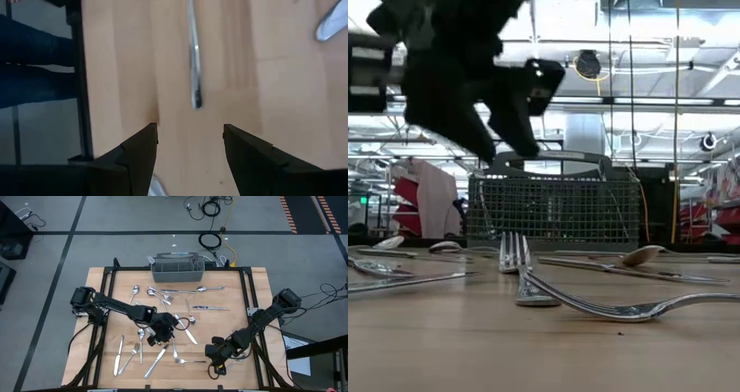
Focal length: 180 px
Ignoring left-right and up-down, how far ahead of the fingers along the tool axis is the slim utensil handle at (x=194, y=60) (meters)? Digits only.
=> 0.069
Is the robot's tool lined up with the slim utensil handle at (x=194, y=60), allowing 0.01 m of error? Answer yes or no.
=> No.
